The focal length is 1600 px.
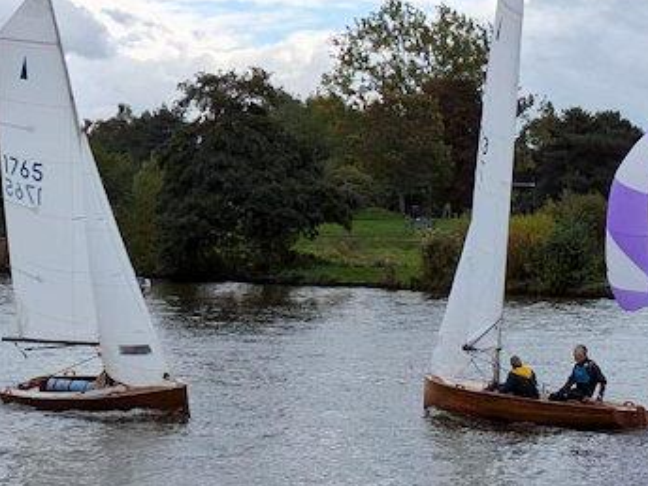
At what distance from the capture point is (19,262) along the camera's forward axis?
3378 centimetres

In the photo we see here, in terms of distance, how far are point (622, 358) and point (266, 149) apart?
32293mm

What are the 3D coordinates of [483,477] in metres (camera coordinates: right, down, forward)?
(2.67, 3.95, 27.52)

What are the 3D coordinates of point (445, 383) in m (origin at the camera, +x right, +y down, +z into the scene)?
(2.44, 2.83, 32.81)

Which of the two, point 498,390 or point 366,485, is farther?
point 498,390

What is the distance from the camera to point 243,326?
53126mm

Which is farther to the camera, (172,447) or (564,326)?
(564,326)

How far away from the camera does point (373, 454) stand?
97.3ft

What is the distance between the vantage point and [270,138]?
75981 millimetres

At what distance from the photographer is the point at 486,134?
32.3m

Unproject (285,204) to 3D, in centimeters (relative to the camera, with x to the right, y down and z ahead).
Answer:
(-179, -178, 7402)

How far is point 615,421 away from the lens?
3134 cm

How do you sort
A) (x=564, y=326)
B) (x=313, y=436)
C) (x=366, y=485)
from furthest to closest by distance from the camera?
(x=564, y=326)
(x=313, y=436)
(x=366, y=485)

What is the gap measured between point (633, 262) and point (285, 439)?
31.0 feet

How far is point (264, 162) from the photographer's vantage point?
7450 cm

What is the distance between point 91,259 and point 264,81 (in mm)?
45617

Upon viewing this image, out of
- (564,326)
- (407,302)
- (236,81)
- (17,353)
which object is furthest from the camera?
(236,81)

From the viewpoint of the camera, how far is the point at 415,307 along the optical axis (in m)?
60.8

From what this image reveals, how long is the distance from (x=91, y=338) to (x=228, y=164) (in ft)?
132

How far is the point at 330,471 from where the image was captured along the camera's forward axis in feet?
91.6

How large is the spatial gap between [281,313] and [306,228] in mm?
18036

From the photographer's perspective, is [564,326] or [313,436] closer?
[313,436]

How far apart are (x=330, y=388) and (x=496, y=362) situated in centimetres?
654
